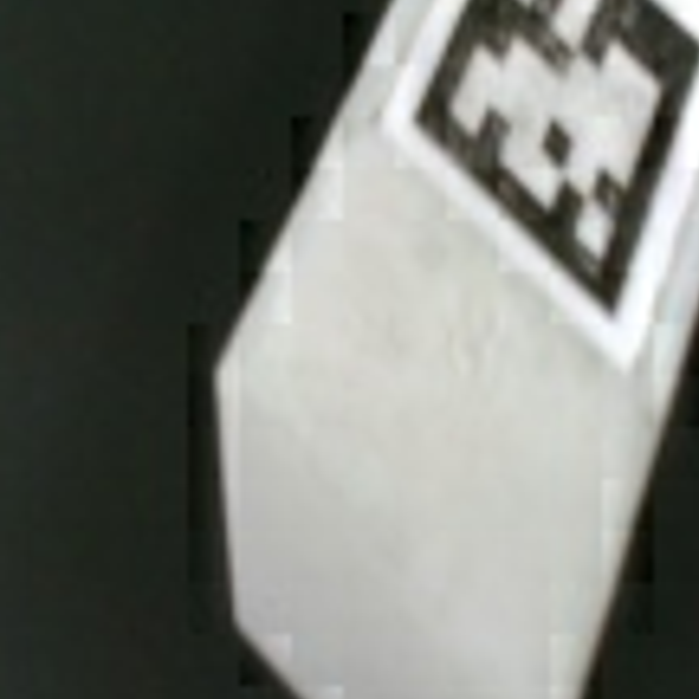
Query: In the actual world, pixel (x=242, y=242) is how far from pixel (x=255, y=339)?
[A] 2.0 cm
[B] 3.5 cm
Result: B
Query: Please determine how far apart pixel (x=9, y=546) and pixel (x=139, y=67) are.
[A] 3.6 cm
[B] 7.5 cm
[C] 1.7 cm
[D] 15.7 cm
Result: A
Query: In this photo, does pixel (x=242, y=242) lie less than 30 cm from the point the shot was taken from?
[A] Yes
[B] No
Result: A
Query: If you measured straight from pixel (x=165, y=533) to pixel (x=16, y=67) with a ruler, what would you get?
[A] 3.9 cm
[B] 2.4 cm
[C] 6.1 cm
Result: A
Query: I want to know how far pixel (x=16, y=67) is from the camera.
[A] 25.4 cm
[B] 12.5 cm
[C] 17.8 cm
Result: B
